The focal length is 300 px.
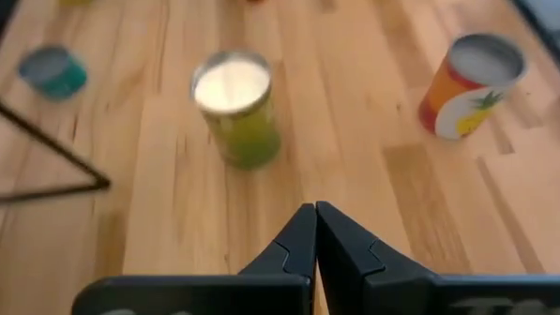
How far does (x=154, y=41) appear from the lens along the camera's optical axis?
424mm

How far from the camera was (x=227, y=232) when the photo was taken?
11.47 inches

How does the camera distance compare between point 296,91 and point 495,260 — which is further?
point 296,91

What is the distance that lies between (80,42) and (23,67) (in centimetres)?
8.1

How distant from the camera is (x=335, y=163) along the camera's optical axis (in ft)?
1.038

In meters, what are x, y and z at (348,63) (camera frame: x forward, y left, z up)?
(0.380, -0.086, 0.118)

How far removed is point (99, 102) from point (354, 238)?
39.9cm

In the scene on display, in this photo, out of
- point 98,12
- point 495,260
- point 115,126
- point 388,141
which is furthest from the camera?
point 98,12

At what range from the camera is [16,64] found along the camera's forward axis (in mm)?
421

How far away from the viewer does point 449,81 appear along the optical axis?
0.266m

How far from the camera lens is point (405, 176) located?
303 mm

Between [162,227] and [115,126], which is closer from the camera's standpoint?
[162,227]

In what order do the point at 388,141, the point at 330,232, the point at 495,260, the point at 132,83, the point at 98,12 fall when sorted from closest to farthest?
1. the point at 330,232
2. the point at 495,260
3. the point at 388,141
4. the point at 132,83
5. the point at 98,12

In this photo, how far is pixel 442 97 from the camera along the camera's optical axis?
0.284 meters

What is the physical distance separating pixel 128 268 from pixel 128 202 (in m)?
0.066

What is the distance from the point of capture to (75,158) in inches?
10.85

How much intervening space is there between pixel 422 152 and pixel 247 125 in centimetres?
18.7

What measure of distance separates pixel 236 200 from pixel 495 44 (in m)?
0.279

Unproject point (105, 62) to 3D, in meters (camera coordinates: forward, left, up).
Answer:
(0.412, 0.234, 0.128)

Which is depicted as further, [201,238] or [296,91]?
[296,91]

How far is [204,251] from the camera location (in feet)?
0.932

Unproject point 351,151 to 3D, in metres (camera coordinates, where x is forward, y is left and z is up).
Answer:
(0.321, -0.076, 0.006)

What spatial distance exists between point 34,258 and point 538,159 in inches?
20.10
